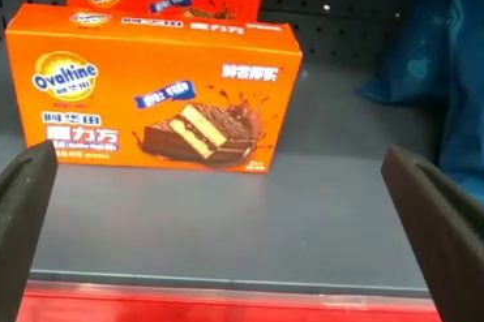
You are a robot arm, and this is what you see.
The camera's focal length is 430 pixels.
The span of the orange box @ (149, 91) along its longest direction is 0.172 metres.
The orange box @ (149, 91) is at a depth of 0.269 metres.
